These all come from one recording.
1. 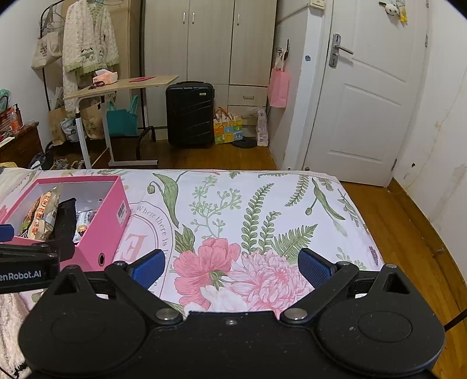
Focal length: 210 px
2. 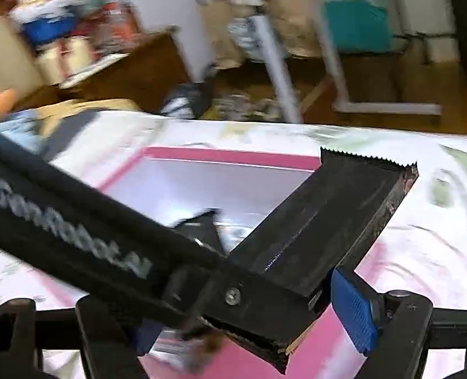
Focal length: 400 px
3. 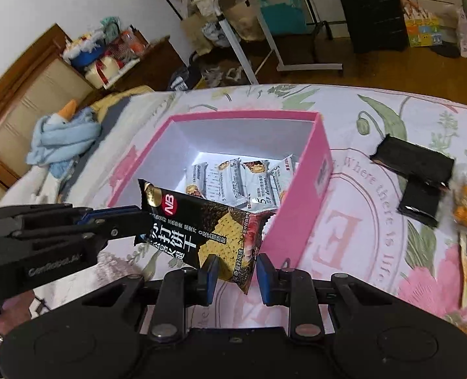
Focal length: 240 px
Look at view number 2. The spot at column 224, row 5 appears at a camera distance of 1.70 metres.
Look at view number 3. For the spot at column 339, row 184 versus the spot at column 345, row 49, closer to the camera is the spot at column 339, row 184.
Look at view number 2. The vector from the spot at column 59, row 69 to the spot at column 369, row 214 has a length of 1.37 metres.
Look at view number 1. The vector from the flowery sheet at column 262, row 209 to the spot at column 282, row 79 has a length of 1.15 metres.
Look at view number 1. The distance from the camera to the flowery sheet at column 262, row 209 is 0.52 metres.
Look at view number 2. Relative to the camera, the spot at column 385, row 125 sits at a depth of 1.31 metres.
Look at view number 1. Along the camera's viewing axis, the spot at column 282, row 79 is 1.26 metres out.
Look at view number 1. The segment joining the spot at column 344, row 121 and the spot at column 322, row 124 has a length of 0.17 metres.
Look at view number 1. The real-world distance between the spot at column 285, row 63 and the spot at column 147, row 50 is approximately 1.06 metres.
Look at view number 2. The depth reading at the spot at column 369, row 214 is 0.16 metres.
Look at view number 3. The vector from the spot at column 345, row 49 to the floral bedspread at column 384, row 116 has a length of 1.23 metres.
